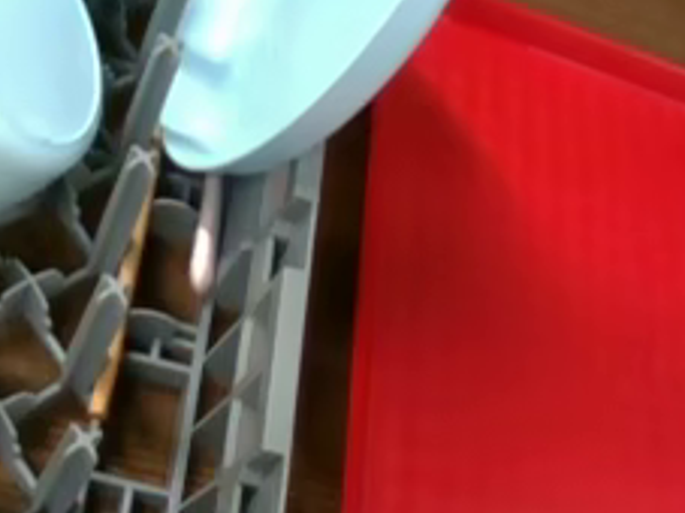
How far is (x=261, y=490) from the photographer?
11.67 inches

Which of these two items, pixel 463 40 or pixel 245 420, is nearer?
pixel 245 420

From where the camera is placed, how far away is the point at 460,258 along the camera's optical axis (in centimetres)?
49.1

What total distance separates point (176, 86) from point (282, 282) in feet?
0.467

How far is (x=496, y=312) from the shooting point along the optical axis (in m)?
0.485

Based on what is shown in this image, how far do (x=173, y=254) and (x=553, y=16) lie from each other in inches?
12.11

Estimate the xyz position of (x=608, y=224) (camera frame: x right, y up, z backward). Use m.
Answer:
(0.140, 0.015, -0.544)

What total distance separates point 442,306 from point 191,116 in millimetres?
149

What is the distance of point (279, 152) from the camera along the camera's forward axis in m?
0.338

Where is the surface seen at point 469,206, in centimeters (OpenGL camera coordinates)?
(6.2, 2.4, -51.0)

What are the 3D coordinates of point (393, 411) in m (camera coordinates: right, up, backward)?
(0.022, -0.069, -0.435)

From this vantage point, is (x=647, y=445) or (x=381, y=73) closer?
(x=381, y=73)

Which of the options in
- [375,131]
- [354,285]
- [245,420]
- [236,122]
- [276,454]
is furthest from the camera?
[375,131]

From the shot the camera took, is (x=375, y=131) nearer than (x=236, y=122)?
No

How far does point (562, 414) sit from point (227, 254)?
0.184 m

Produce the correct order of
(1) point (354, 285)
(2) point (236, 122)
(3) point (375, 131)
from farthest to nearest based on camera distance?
(3) point (375, 131) → (1) point (354, 285) → (2) point (236, 122)

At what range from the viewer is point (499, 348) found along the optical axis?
475mm

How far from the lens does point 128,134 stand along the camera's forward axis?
1.305ft

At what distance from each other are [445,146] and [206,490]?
25.3 centimetres

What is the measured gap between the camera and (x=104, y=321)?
0.327 m

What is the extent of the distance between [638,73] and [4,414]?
1.404 ft

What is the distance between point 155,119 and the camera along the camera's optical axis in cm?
39.1

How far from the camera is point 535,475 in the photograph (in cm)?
44.9
